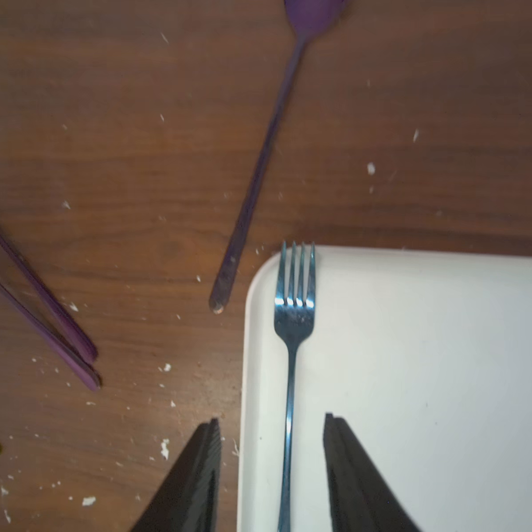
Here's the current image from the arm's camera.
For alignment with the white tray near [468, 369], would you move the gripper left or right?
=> Right.
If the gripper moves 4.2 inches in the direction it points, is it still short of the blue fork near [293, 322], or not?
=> No.
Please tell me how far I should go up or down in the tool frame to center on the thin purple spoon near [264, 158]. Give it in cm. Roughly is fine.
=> Up by 6 centimeters.
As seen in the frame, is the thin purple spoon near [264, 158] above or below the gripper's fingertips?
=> Above.
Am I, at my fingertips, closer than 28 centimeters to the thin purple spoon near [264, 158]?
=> Yes.
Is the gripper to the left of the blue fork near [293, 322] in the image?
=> Yes.
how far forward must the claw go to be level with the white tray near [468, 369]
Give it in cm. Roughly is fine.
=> 6 centimeters.
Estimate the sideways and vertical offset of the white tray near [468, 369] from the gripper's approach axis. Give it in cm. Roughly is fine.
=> Right by 12 centimeters; down by 3 centimeters.
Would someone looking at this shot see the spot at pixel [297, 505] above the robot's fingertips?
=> No.
